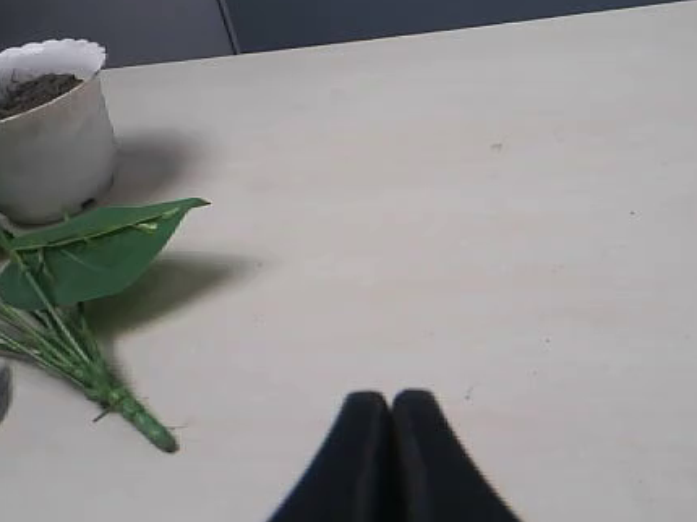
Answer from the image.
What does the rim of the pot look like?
The rim has a wavy, scalloped edge.

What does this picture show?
A dark gripper points over a pale tabletop, with a cut green plant stem and a white pot of soil on the left side.

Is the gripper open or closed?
The gripper looks closed, with its two fingers together.

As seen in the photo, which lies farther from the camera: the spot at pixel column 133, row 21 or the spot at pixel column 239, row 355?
The farther one is the spot at pixel column 133, row 21.

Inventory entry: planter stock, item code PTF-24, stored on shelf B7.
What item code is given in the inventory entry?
The item code is PTF-24.

